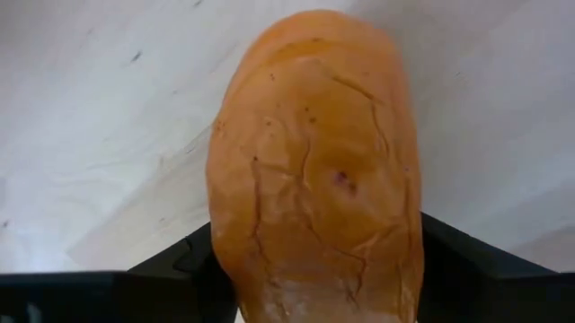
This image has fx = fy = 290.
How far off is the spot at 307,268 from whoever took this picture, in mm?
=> 64 mm
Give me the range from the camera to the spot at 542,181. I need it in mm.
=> 96 mm
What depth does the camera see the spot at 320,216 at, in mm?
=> 62 mm
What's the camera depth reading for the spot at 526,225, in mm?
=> 101 mm
